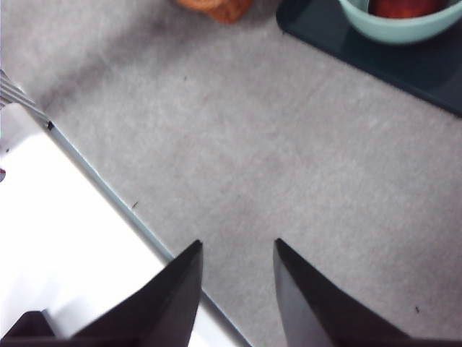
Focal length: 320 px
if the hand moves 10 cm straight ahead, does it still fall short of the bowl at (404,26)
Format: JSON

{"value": true}

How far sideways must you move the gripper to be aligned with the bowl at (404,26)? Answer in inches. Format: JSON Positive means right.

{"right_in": 5.0}

